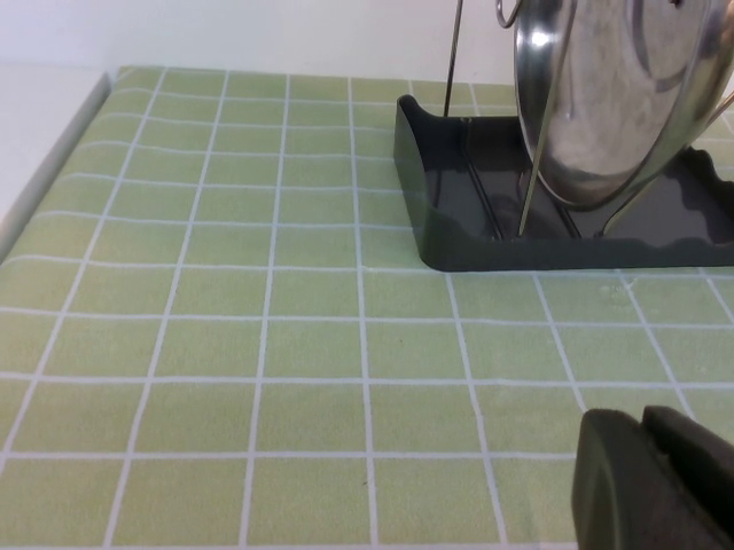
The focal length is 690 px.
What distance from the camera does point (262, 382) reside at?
316 millimetres

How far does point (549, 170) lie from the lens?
1.290 ft

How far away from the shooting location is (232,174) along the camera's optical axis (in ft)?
1.462

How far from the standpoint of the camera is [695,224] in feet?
1.436

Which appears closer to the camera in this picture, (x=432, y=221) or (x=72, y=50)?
(x=432, y=221)

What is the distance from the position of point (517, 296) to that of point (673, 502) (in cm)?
29.3

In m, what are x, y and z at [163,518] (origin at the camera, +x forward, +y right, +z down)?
(0.263, -0.075, 0.089)

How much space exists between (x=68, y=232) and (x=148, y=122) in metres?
0.132

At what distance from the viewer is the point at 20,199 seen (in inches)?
16.15

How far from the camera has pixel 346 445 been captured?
29.2 centimetres

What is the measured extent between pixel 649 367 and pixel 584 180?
0.103 meters

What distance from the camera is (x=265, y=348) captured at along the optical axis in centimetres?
33.2

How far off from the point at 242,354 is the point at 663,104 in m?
0.229

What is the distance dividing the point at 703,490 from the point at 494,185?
0.385m

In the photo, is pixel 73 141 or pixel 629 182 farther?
pixel 73 141

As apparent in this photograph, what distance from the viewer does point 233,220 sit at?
1.340ft

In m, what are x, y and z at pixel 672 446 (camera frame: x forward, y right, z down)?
(0.096, 0.043, 0.022)

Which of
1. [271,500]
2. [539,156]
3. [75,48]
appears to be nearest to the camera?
[271,500]

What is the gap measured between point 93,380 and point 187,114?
25.3 centimetres

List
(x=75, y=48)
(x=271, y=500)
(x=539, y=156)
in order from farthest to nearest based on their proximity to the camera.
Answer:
(x=75, y=48), (x=539, y=156), (x=271, y=500)

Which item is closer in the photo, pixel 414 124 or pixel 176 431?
pixel 176 431

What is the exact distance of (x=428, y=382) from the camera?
0.321 m

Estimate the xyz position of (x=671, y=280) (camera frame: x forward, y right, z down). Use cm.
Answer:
(38.8, 17.2, -0.2)
